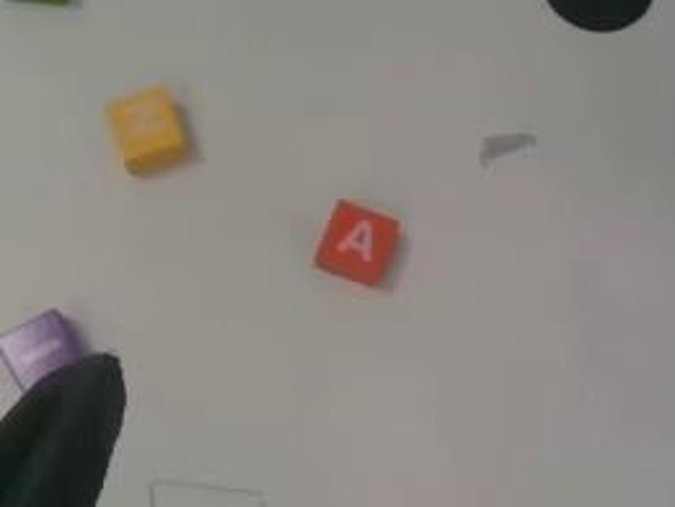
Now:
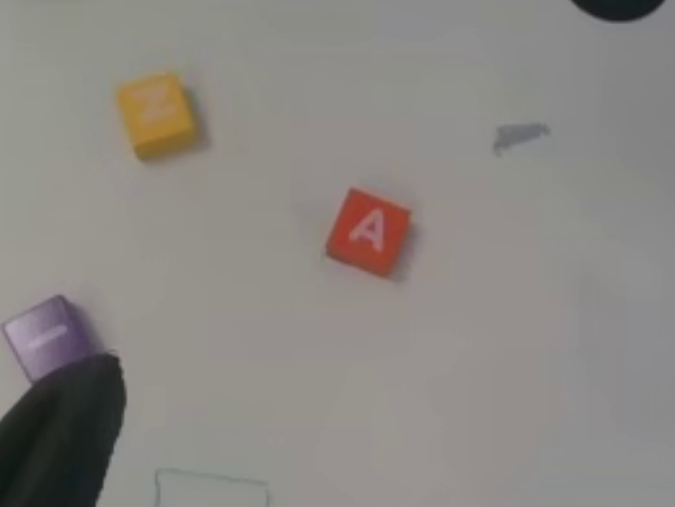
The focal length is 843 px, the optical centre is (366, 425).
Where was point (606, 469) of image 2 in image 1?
[596, 474]
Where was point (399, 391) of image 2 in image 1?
[390, 400]
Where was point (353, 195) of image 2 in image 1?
[341, 207]
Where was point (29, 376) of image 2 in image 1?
[23, 386]
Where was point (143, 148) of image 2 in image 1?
[134, 163]
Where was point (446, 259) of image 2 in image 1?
[434, 269]
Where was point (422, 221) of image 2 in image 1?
[411, 231]
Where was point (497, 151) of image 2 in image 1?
[484, 161]
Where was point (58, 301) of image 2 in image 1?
[52, 315]
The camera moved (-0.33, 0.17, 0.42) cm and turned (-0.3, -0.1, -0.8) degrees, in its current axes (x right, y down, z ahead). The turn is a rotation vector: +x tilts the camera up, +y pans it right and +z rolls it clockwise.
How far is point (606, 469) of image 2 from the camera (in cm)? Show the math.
Match in image 1: (596, 474)
Lens distortion: small
With the camera's turn undone = (596, 474) rotated by (0.3, 0.1, 0.8) degrees = (597, 473)
Parallax in x = 597 - 606 = -9 px, too small to triangulate
Depth ≈ 38.3 cm
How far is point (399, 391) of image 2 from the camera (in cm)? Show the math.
Match in image 1: (390, 400)
Lens distortion: small
With the camera's turn undone = (390, 400) rotated by (0.3, 0.1, 0.8) degrees = (392, 396)
Parallax in x = 392 - 399 = -7 px, too small to triangulate
Depth ≈ 38.2 cm
